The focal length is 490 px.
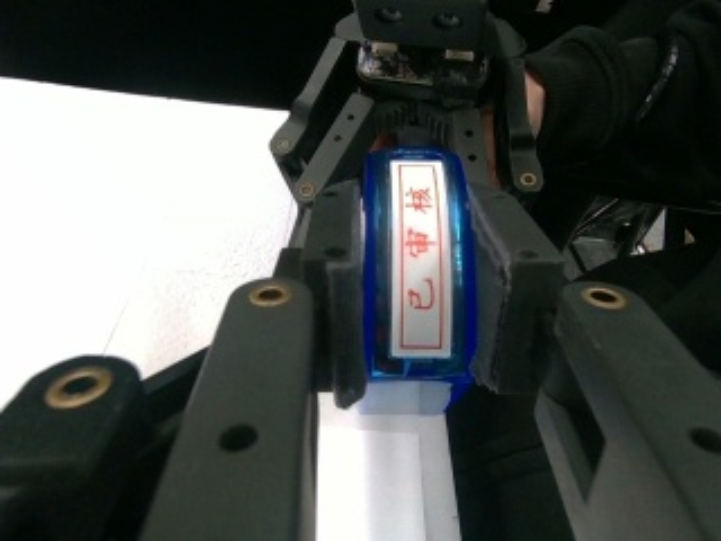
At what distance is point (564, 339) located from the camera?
0.077 metres

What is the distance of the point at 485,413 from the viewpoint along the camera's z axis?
0.290m

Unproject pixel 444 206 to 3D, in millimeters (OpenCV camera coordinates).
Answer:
(18, -14, 104)

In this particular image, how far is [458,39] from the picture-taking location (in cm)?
15.7

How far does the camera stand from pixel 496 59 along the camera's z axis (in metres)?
0.176

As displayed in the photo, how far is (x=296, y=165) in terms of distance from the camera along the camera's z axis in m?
0.184

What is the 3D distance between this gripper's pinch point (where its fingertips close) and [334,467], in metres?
0.182

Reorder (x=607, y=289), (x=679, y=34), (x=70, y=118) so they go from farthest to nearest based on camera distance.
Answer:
(x=70, y=118)
(x=679, y=34)
(x=607, y=289)

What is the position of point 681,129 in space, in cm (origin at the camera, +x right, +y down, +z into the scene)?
(22.1, -9.7, 32.7)

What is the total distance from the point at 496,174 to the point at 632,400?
133 millimetres

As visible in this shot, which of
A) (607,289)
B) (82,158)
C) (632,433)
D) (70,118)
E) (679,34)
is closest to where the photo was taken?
(632,433)

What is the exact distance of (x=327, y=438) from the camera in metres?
0.265

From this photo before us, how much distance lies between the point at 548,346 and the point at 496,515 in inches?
7.93

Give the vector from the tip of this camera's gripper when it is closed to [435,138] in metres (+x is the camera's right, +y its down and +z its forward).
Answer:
(0.020, -0.045, 0.075)

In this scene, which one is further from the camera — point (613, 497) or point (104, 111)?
point (104, 111)

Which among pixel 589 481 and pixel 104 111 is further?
pixel 104 111

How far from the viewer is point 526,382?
93mm

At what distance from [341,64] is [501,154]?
0.225 feet

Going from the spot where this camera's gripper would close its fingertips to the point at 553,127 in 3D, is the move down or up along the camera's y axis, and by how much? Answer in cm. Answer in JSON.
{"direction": "up", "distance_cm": 7.6}

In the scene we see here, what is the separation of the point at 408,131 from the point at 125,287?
23.1 centimetres

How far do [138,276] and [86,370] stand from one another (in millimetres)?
290

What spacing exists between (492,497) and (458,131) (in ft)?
0.621

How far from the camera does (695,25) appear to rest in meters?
0.312

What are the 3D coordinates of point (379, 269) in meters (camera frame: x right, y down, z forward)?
(0.004, 0.000, 0.100)

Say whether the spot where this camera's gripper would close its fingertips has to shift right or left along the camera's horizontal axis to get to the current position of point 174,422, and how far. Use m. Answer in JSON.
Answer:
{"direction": "left", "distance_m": 0.035}

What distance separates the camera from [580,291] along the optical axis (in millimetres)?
79
